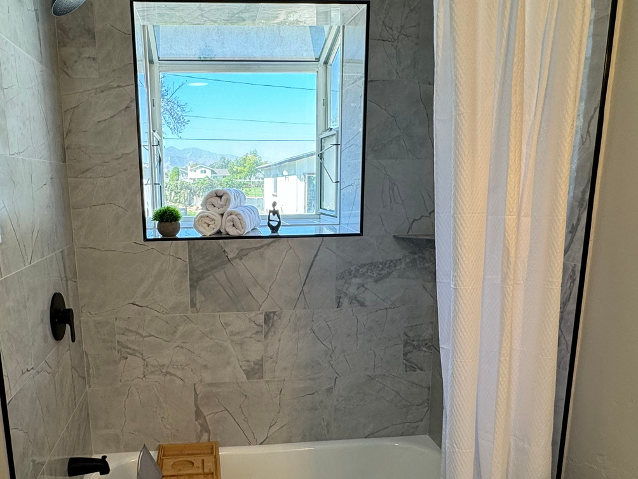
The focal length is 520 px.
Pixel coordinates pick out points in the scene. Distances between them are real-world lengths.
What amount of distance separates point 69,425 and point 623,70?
1.95m

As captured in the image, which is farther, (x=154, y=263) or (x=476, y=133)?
(x=154, y=263)

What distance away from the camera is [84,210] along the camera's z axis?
1.98 meters

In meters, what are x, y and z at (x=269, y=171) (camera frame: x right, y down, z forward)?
(-0.25, -0.30, 2.48)

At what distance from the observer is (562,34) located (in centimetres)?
135

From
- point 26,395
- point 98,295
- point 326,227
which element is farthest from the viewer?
point 326,227

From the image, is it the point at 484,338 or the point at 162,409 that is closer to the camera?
the point at 484,338

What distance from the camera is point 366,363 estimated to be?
231 cm

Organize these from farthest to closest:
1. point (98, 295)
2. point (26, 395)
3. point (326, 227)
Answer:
point (326, 227) → point (98, 295) → point (26, 395)

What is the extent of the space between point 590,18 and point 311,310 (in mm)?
1338

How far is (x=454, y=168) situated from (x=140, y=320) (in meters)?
1.39

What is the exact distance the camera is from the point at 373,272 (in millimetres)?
2269

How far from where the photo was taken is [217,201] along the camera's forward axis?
2.15 metres

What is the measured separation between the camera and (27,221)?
1397mm

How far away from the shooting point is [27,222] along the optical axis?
1396 millimetres

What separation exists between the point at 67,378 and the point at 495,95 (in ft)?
5.23

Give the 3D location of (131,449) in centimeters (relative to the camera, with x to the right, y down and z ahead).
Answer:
(-83, 93, 211)

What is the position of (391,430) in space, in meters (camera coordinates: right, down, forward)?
(0.32, 0.89, 2.37)

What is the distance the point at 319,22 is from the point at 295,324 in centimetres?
128

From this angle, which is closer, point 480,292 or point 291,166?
point 480,292

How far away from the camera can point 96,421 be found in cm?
207

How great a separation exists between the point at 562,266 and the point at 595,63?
50cm

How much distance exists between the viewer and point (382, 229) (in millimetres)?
2265
